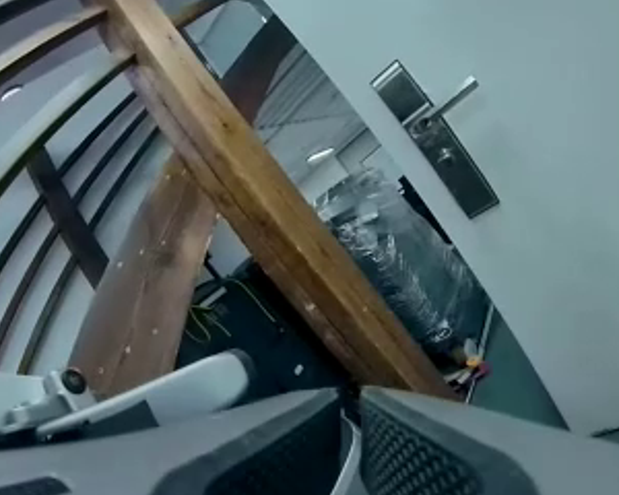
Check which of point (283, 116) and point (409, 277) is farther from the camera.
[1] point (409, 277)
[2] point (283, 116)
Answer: 2
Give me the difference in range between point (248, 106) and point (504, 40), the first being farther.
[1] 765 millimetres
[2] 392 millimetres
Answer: 1
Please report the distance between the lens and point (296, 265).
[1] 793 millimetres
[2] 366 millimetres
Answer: 1
